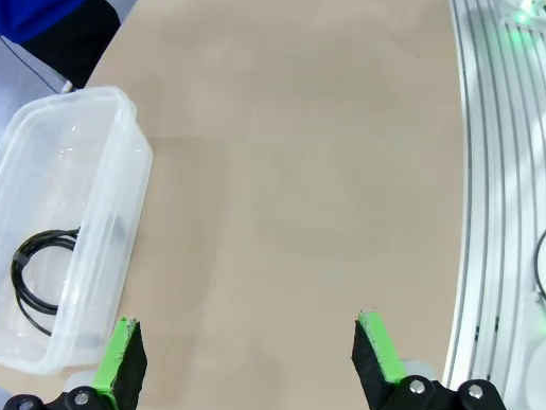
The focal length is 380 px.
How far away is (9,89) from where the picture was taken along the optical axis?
2.227 m

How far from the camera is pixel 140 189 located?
1.510 feet

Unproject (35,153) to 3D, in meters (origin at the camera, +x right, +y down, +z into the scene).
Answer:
(-0.340, -0.079, 0.476)

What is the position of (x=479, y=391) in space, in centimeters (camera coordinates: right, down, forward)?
(5.8, 5.0, 8.7)

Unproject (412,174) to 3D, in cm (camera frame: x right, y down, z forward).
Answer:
(16.2, -3.6, 42.3)

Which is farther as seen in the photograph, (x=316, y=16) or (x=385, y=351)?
(x=316, y=16)

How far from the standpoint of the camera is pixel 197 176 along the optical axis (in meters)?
0.474

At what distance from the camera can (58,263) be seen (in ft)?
1.477

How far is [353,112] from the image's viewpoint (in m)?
0.471

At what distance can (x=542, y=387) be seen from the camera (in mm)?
381

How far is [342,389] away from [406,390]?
287mm

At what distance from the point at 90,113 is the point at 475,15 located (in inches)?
31.11

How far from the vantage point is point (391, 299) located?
14.66 inches

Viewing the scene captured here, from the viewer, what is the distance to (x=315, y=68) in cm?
51.2

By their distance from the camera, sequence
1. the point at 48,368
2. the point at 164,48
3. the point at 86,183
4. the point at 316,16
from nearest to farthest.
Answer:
the point at 48,368, the point at 86,183, the point at 316,16, the point at 164,48

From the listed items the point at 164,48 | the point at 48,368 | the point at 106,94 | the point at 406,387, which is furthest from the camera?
the point at 164,48

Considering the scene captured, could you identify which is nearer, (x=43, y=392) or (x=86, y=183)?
(x=43, y=392)

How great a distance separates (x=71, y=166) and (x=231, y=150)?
0.805 ft

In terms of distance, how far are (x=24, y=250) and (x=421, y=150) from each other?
1.723 feet

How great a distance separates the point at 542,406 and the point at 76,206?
69.6cm

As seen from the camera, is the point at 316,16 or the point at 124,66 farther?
the point at 124,66

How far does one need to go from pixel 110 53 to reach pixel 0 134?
204.2cm

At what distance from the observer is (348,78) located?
49.5 cm
